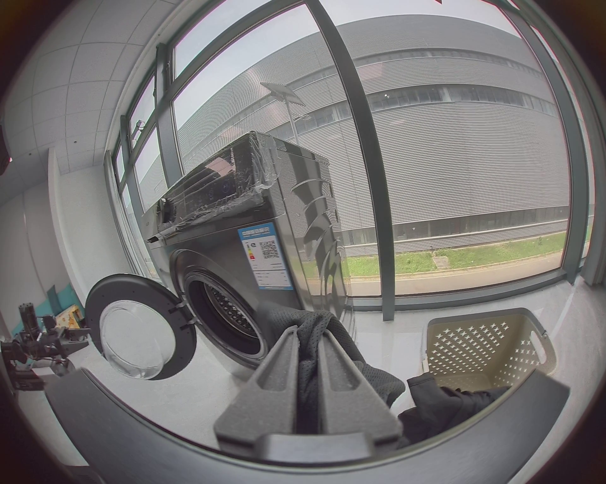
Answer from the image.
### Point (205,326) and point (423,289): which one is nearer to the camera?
Point (205,326)

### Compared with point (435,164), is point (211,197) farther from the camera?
No

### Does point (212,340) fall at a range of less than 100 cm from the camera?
Yes

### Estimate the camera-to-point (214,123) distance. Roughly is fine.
93 cm

